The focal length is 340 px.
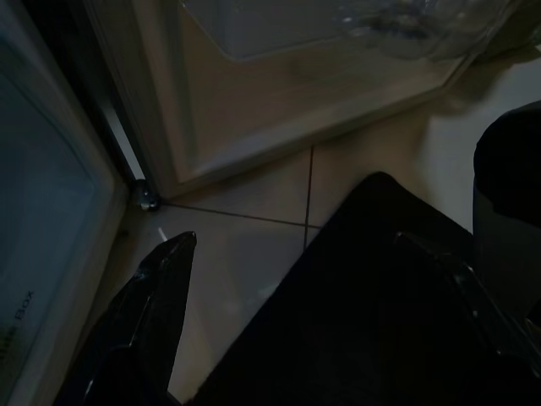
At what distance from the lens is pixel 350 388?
415 mm

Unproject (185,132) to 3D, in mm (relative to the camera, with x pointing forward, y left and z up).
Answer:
(365, 94, 77)

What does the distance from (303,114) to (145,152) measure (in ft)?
0.739

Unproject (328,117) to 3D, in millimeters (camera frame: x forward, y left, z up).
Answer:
(508, -85, 130)

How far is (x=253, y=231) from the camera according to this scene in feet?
1.669

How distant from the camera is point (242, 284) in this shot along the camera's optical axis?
469 millimetres

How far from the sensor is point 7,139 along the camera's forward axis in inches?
10.84

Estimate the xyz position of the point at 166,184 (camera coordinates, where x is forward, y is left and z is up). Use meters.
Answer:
(0.436, 0.137, 0.024)

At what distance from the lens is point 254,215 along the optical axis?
1.708 feet

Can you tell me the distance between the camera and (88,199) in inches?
15.59

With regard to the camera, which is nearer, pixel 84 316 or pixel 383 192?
pixel 84 316

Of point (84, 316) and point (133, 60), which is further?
point (84, 316)

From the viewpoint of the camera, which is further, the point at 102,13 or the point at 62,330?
the point at 62,330

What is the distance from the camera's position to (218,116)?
1.228ft

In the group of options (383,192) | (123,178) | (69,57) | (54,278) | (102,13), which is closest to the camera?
(102,13)

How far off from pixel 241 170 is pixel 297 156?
124 mm

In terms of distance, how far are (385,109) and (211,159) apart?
31.5cm

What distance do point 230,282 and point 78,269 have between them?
189 millimetres

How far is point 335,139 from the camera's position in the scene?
602 mm

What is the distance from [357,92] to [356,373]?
1.284 feet

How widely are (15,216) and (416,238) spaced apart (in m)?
0.350

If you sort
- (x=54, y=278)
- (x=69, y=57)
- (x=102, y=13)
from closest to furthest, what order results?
(x=102, y=13) → (x=69, y=57) → (x=54, y=278)

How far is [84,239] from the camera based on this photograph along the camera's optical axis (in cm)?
39.0
